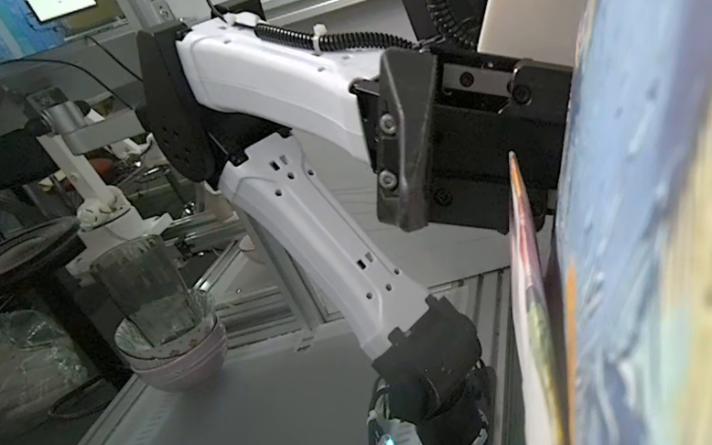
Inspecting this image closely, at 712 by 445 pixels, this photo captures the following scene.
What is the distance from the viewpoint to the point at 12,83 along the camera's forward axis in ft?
3.261

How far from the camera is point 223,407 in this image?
2.884 feet

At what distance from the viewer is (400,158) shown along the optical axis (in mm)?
282

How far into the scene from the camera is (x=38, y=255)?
1.881 meters

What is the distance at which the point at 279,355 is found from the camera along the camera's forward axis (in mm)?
937

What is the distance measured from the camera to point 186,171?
0.542 meters

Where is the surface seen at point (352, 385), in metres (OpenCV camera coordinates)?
(0.003, 0.188, 0.798)

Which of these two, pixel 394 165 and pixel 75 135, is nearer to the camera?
pixel 394 165

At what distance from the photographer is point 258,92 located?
18.66 inches

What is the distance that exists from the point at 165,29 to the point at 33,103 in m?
0.580

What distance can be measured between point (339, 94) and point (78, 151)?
0.717 meters

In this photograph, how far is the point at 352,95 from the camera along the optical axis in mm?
390

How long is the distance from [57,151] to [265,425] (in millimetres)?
493

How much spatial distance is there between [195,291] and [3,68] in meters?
0.345

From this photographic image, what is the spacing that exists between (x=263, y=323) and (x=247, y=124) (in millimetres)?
548

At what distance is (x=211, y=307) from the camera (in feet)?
3.128

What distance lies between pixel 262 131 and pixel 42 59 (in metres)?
0.585

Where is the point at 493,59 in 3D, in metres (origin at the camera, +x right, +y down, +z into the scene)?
(0.057, -0.063, 0.255)

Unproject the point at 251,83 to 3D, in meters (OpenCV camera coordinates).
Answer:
(-0.063, -0.088, 0.475)
